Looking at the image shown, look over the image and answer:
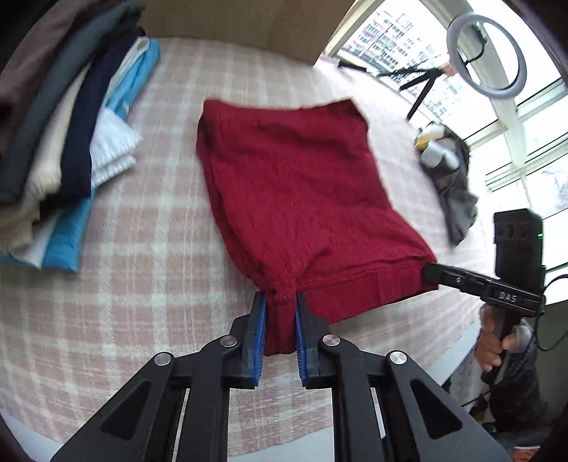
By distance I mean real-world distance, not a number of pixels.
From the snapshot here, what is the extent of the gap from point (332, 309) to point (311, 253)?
0.140 feet

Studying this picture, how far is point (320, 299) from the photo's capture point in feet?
0.47

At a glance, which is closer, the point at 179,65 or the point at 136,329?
the point at 136,329

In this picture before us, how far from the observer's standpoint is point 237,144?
0.18 m

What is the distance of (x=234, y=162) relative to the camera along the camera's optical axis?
0.600ft

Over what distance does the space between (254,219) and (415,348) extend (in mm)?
262

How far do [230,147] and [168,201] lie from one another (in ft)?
0.24

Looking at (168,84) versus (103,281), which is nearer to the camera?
(103,281)

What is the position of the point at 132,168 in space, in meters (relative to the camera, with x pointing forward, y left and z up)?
(0.157, 0.133, 0.065)

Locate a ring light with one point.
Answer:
(486, 53)

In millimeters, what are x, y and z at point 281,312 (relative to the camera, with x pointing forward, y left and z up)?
(112, -1, -38)

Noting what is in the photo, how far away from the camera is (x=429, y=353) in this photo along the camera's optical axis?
0.23 metres

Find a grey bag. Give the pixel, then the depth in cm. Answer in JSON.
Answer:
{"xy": [458, 204], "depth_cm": 33.6}

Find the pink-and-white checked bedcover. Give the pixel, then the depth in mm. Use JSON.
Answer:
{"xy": [142, 249], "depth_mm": 145}

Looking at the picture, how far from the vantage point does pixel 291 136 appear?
20.8 centimetres

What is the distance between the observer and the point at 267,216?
16.5cm

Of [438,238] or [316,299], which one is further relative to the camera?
[438,238]

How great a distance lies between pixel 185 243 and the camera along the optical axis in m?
0.16

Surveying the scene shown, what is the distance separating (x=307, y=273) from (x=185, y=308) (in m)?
0.09

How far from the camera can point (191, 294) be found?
0.15 metres
